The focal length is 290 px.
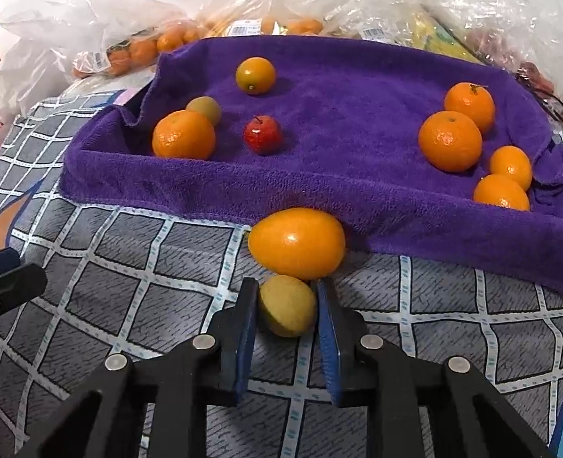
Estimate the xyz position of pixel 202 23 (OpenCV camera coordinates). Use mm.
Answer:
(-114, -287, 323)

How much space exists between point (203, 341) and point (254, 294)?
3.2 centimetres

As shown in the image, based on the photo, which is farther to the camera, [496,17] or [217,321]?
[496,17]

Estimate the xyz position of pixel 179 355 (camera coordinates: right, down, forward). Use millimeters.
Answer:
(-28, 35, 71)

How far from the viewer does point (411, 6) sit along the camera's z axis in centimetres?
23.1

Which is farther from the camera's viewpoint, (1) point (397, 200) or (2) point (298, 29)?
(2) point (298, 29)

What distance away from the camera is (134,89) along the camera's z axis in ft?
0.887

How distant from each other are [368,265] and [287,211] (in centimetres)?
4.7

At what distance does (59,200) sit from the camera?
0.167 metres

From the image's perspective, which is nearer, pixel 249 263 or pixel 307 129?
pixel 249 263

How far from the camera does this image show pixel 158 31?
0.313 metres

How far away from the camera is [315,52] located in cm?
24.2

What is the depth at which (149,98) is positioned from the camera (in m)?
0.188

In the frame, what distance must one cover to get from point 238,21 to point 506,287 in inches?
15.05

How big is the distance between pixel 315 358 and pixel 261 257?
48 millimetres

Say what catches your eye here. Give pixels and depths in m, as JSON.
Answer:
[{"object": "small red apple", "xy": [262, 134], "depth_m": 0.169}, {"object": "small yellow fruit", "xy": [288, 310], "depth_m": 0.105}, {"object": "purple towel", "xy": [343, 114], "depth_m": 0.202}, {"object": "large oval orange fruit", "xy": [297, 242], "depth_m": 0.114}]

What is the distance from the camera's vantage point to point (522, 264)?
11.0 centimetres

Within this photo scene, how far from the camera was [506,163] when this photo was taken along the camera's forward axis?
0.133m
